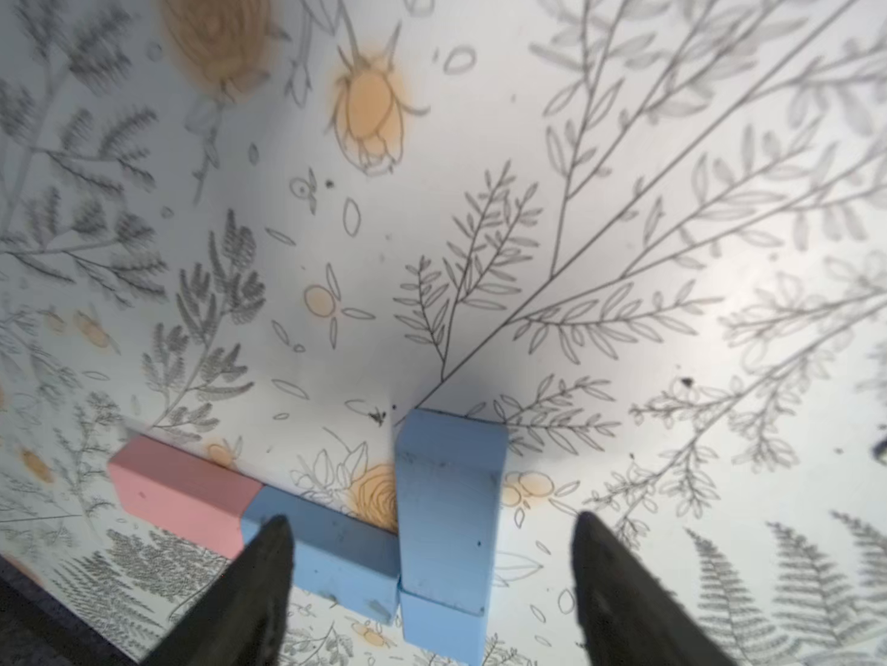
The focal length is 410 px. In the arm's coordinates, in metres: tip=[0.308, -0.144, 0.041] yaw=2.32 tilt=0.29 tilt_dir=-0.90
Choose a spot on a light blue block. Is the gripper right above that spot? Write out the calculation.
Light blue block: at (346, 553)
Where the gripper would land: (440, 486)
Gap right in the image ≈ -0.034 m
Gap up in the image ≈ -0.047 m
Image right, in the arm's axes = (cos(yaw), sin(yaw)) = (cos(2.32), sin(2.32)) = (-0.681, 0.732)
Image up, in the arm's axes = (-sin(yaw), cos(yaw)) = (-0.732, -0.681)
Move = gap right * image right + gap up * image up = -0.034 * (-0.681, 0.732) + (-0.047) * (-0.732, -0.681) = (0.058, 0.007) m
New position = tip + move = (0.308, -0.144) + (0.058, 0.007) = (0.366, -0.137) m
Length of the move = sqrt(0.058^2 + 0.007^2) = 0.058 m
Lined up (within 0.02 m)? 0.058 >= 0.02, so no
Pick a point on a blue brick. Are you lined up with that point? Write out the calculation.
Blue brick: at (450, 449)
Where the gripper would land: (440, 486)
Gap right in the image ≈ 0.002 m
Gap up in the image ≈ 0.009 m
Image right, in the arm's axes = (cos(yaw), sin(yaw)) = (cos(2.32), sin(2.32)) = (-0.681, 0.732)
Image up, in the arm's axes = (-sin(yaw), cos(yaw)) = (-0.732, -0.681)
Move = gap right * image right + gap up * image up = 0.002 * (-0.681, 0.732) + 0.009 * (-0.732, -0.681) = (-0.008, -0.005) m
New position = tip + move = (0.308, -0.144) + (-0.008, -0.005) = (0.300, -0.149) m
Length of the move = sqrt((-0.008)^2 + (-0.005)^2) = 0.009 m
Lined up (within 0.02 m)? 0.009 < 0.02, so yes
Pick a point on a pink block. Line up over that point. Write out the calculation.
Pink block: at (188, 495)
Where the gripper would land: (440, 486)
Gap right in the image ≈ -0.096 m
Gap up in the image ≈ -0.039 m
Image right, in the arm's axes = (cos(yaw), sin(yaw)) = (cos(2.32), sin(2.32)) = (-0.681, 0.732)
Image up, in the arm's axes = (-sin(yaw), cos(yaw)) = (-0.732, -0.681)
Move = gap right * image right + gap up * image up = -0.096 * (-0.681, 0.732) + (-0.039) * (-0.732, -0.681) = (0.094, -0.044) m
New position = tip + move = (0.308, -0.144) + (0.094, -0.044) = (0.402, -0.188) m
Length of the move = sqrt(0.094^2 + (-0.044)^2) = 0.104 m
Lined up to begin with (within 0.02 m)? 0.104 >= 0.02, so no
